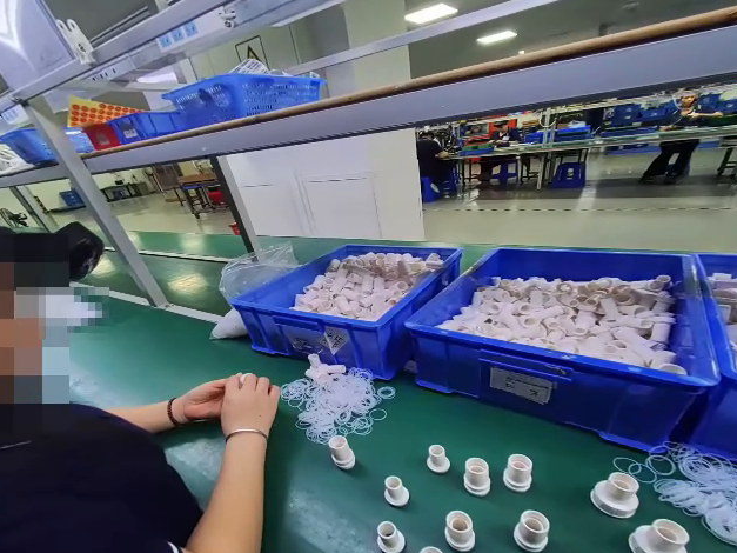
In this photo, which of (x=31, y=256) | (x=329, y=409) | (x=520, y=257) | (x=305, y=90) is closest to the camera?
(x=31, y=256)

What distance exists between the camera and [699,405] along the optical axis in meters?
0.455

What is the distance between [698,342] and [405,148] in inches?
90.38

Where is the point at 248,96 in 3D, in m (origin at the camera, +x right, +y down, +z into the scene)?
(-0.226, -0.443, 0.709)

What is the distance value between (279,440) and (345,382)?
0.540 feet

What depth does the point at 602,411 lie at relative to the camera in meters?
0.480

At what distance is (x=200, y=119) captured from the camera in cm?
77.8

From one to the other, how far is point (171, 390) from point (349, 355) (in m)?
0.406

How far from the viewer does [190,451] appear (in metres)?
0.561

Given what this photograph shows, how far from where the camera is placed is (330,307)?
84.7 cm

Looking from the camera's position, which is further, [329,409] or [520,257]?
[520,257]

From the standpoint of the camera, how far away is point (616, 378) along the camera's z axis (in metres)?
0.432

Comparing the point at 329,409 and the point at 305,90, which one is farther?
the point at 305,90

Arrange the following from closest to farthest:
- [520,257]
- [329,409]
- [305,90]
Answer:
[329,409], [305,90], [520,257]

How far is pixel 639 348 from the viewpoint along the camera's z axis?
54.5 centimetres

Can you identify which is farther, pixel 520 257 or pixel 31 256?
pixel 520 257

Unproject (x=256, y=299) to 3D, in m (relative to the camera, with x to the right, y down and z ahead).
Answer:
(-0.244, 0.068, 0.780)

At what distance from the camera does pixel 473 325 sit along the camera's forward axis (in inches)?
25.57

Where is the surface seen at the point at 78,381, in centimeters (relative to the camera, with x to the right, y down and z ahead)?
(-64.8, 31.0, 75.4)

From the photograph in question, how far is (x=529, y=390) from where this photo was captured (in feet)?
1.716

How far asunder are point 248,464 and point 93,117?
3.321ft

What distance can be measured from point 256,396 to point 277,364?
11.53 inches

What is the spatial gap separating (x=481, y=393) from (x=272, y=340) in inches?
16.71
